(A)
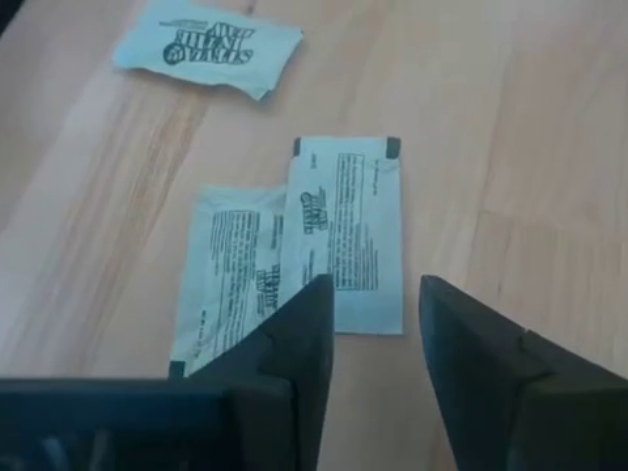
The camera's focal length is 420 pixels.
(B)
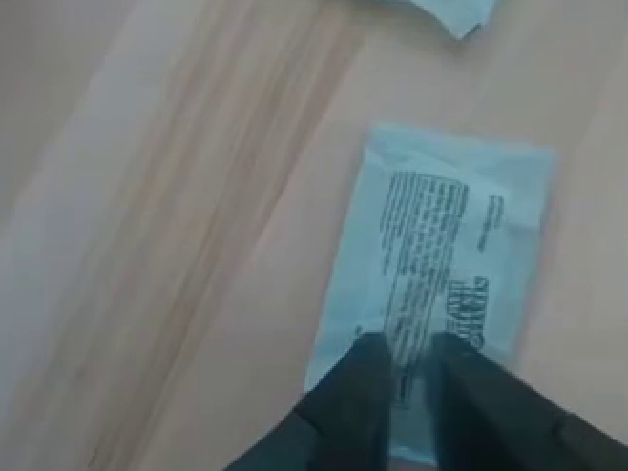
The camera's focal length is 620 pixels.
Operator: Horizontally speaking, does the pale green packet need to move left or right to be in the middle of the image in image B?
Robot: left
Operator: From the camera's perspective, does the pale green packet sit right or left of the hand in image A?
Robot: left
